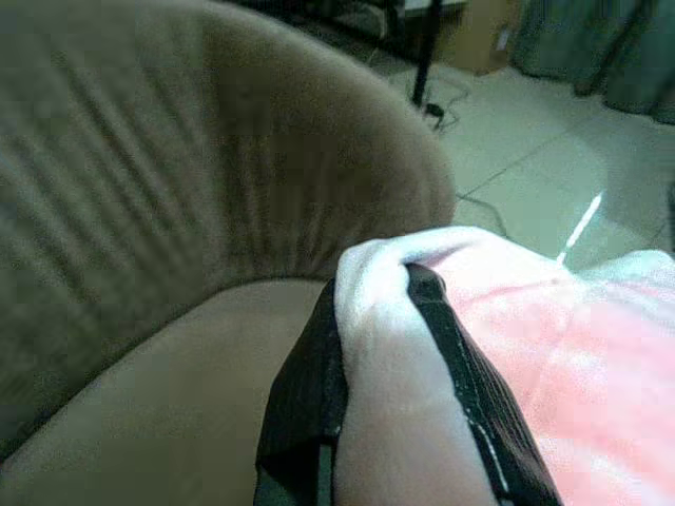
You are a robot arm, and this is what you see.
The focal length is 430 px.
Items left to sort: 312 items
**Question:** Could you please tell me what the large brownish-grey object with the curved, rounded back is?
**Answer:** It is an upholstered seat, such as an armchair or sofa.

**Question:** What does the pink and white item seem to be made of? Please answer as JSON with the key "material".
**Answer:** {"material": "soft plush fabric"}

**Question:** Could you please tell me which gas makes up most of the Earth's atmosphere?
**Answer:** Nitrogen makes up most of the Earth's atmosphere.

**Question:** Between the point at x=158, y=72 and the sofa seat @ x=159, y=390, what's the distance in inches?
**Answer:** 14.0

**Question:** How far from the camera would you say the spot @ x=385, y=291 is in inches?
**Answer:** 2.8

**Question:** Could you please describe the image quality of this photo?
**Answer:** The photo is somewhat blurry and grainy, with soft detail.

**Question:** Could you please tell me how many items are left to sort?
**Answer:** There are 312 items left to sort.

